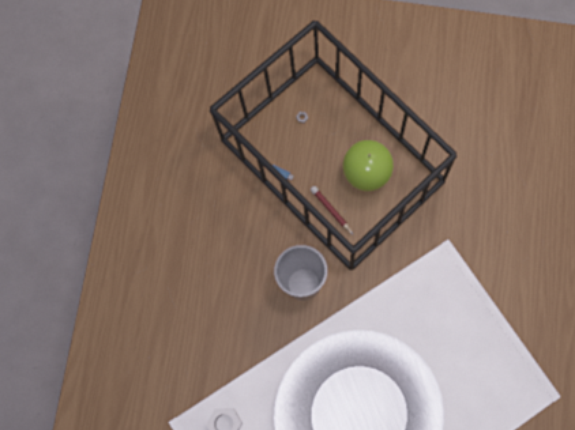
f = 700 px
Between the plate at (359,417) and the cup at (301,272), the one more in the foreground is the plate.
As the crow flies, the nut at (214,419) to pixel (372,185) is 46 cm.
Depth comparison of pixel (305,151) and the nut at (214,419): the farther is pixel (305,151).
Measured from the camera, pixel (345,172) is 107 cm away.
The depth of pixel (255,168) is 112 cm.
